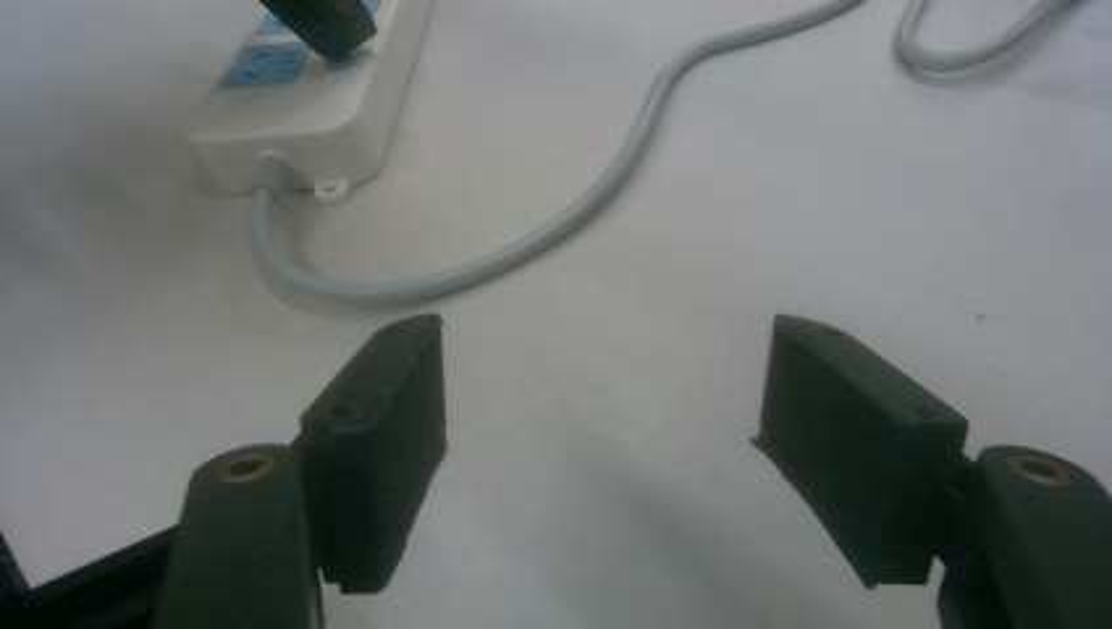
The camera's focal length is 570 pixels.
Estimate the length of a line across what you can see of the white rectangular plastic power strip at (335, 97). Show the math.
Real size ≈ 7.3 cm
Edges: (231, 64), (393, 116)
Apparent size = √((393 - 231)² + (116 - 64)²) = 170 px
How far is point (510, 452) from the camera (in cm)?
15.6
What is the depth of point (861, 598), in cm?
12.6
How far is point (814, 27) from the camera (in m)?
0.258
